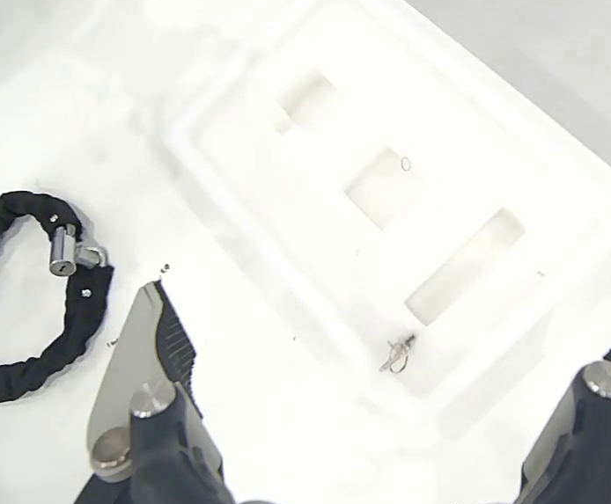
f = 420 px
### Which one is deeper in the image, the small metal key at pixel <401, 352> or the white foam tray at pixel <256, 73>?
the white foam tray

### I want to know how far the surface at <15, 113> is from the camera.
0.488 m

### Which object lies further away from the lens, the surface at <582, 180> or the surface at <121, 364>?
the surface at <582, 180>

